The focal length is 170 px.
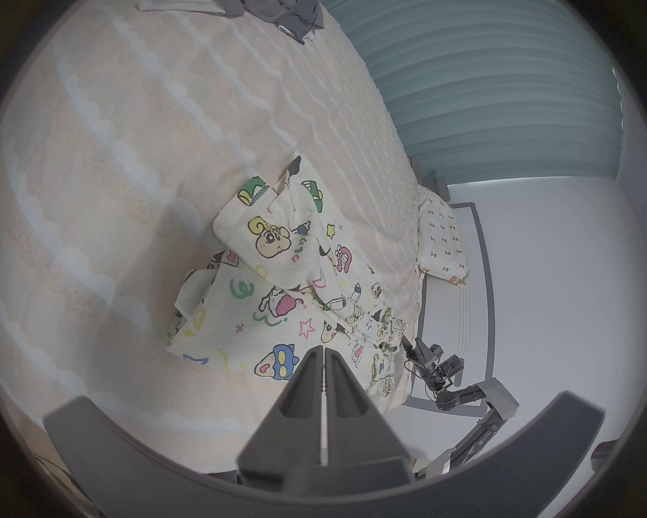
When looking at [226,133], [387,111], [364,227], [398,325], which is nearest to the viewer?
[226,133]

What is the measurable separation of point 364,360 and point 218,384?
0.937ft

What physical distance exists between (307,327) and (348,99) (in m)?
0.528

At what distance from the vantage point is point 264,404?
14.8cm

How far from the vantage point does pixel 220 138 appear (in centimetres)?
12.8

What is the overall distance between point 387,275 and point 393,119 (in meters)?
1.311

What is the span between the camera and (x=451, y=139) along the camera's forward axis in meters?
1.036

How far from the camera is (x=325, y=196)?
9.59 inches

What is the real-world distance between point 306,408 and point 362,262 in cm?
28.2

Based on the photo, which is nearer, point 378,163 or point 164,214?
point 164,214

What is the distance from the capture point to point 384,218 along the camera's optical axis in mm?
457

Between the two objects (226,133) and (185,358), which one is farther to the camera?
(226,133)

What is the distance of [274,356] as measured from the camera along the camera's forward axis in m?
0.151

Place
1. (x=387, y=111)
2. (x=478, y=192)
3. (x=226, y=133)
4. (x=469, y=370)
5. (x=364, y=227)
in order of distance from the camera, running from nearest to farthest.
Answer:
1. (x=226, y=133)
2. (x=364, y=227)
3. (x=469, y=370)
4. (x=387, y=111)
5. (x=478, y=192)

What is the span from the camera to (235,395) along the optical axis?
0.126 m

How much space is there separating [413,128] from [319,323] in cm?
155.3

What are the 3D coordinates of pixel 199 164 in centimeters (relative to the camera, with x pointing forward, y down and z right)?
(11.6, -7.9, -10.3)

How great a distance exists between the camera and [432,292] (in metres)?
0.996

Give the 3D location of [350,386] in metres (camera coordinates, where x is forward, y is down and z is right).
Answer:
(0.061, 0.052, 0.011)

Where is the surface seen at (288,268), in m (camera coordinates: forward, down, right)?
(0.160, 0.008, -0.032)

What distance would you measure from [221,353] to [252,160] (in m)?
0.176

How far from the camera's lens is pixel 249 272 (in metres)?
0.134

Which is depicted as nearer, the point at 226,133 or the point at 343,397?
the point at 343,397
